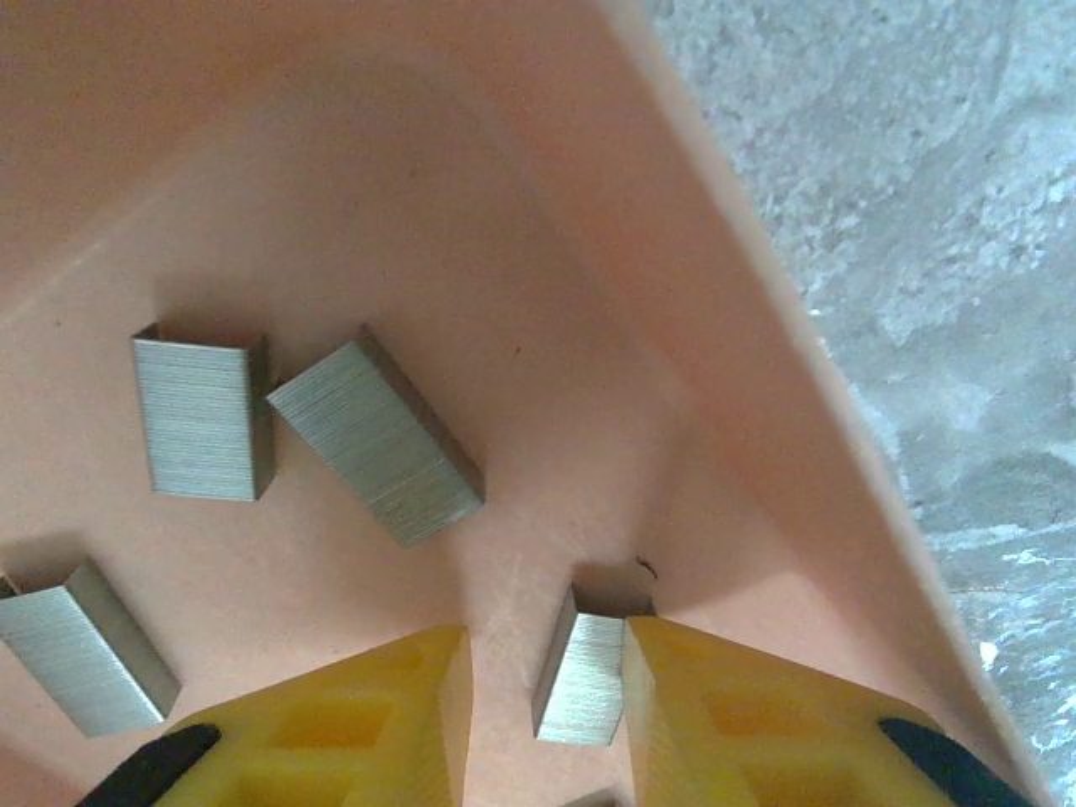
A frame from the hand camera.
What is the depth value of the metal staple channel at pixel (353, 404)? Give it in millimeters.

74 millimeters or so.

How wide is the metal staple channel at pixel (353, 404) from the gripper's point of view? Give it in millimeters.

roughly 13 millimeters

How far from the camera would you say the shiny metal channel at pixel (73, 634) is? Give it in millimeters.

Approximately 86 millimeters.

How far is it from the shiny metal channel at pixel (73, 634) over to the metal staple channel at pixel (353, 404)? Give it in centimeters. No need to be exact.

I get 5 centimeters.

